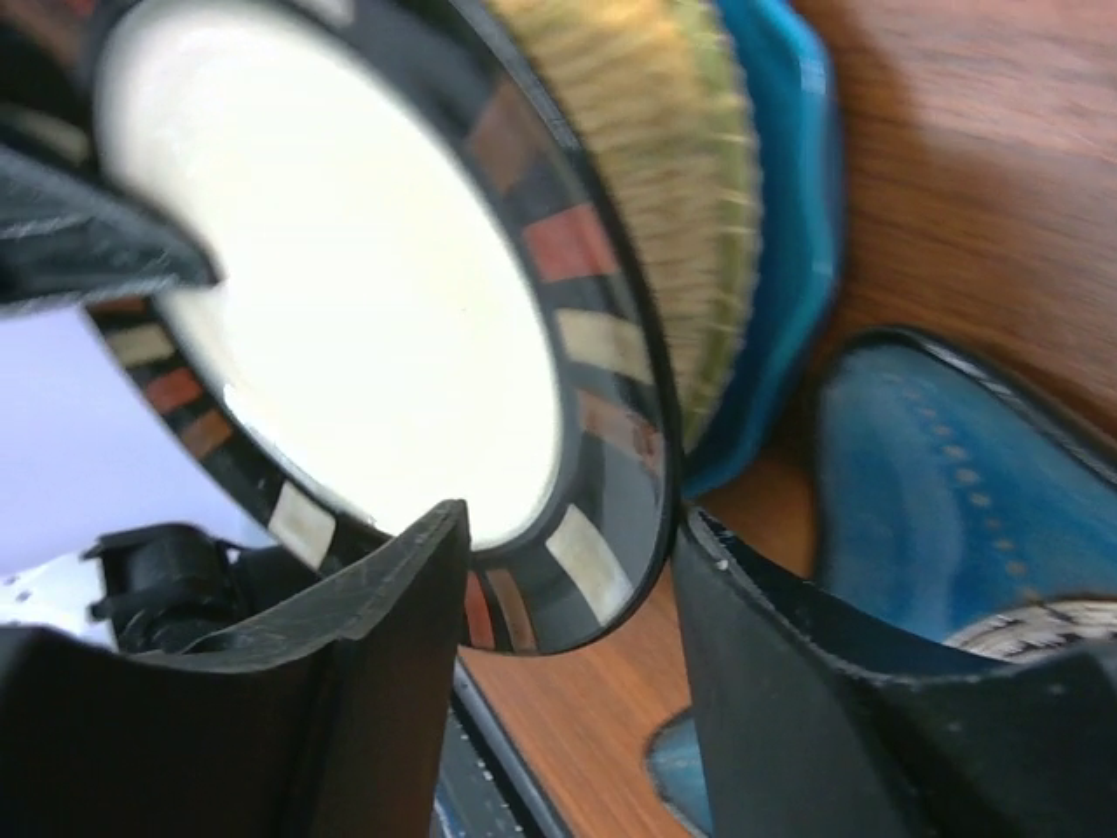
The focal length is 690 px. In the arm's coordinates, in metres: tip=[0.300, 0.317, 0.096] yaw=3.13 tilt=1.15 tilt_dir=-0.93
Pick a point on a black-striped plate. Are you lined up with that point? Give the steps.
Black-striped plate: pixel (564, 583)
Going straight down, the gripper lands at: (598, 507)
Offset right in the picture ~ -0.024 m
Offset up in the picture ~ -0.024 m
Picture right, in the arm's axes = (cos(yaw), sin(yaw)) = (cos(3.13), sin(3.13)) = (-1.000, 0.012)
Picture up, in the arm's axes = (-sin(yaw), cos(yaw)) = (-0.012, -1.000)
Move = offset right * picture right + offset up * picture up = -0.024 * (-1.000, 0.012) + (-0.024) * (-0.012, -1.000) = (0.024, 0.024) m
New position = tip + move = (0.300, 0.317) + (0.024, 0.024) = (0.324, 0.341) m
Length of the move = sqrt(0.024**2 + 0.024**2) = 0.034 m
Lined up (within 0.02 m)? 0.034 >= 0.02, so no
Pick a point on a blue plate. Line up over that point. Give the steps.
Blue plate: pixel (781, 53)
Going straight down, the gripper lands at: (598, 507)
Offset right in the picture ~ 0.015 m
Offset up in the picture ~ 0.106 m
Picture right, in the arm's axes = (cos(yaw), sin(yaw)) = (cos(3.13), sin(3.13)) = (-1.000, 0.012)
Picture up, in the arm's axes = (-sin(yaw), cos(yaw)) = (-0.012, -1.000)
Move = offset right * picture right + offset up * picture up = 0.015 * (-1.000, 0.012) + 0.106 * (-0.012, -1.000) = (-0.016, -0.106) m
New position = tip + move = (0.300, 0.317) + (-0.016, -0.106) = (0.284, 0.211) m
Length of the move = sqrt((-0.016)**2 + (-0.106)**2) = 0.107 m
Lined up before moving (within 0.02 m)? 0.107 >= 0.02, so no
